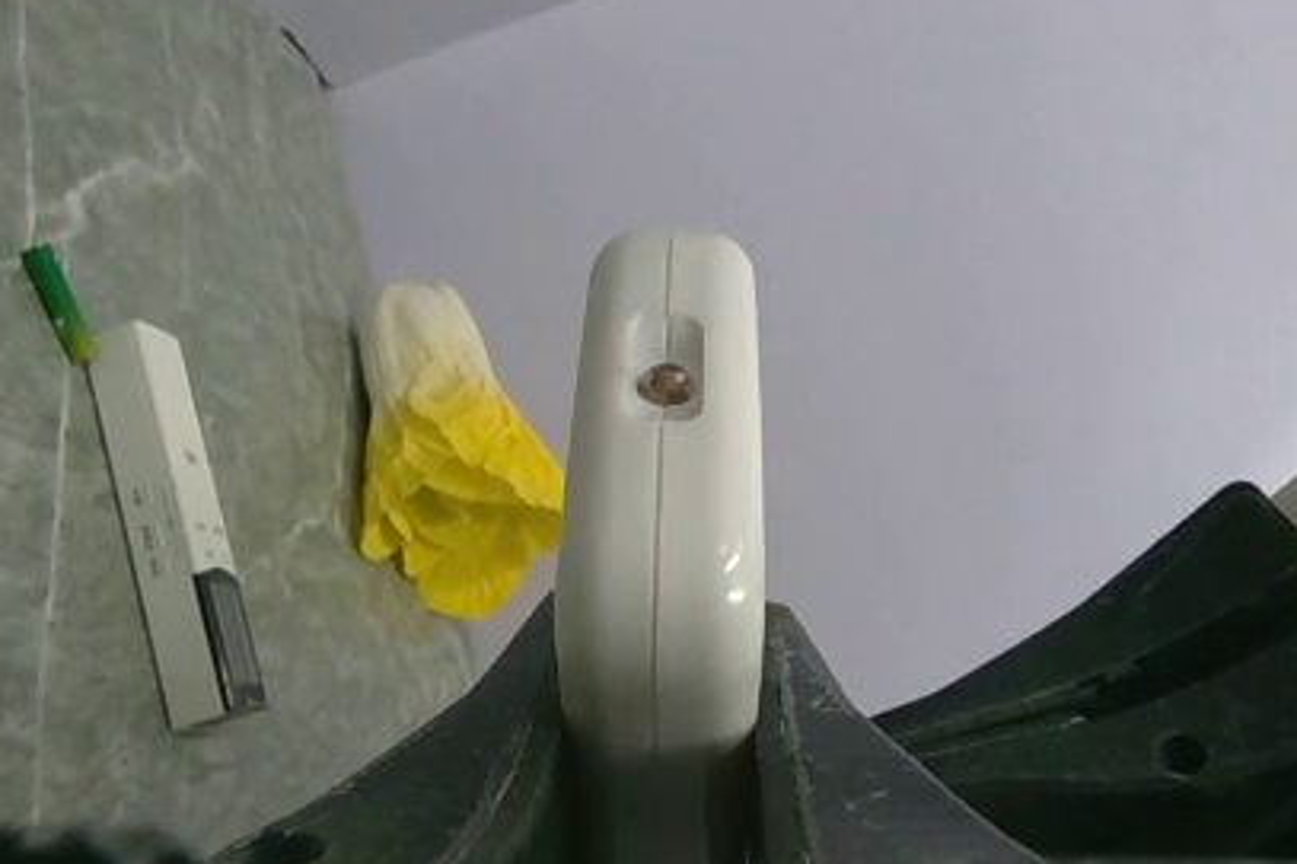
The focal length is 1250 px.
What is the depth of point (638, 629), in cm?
9.5
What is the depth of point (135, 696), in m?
0.423
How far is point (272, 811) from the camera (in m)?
0.489
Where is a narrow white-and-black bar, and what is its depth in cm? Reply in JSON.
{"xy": [170, 514], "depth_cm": 44.8}
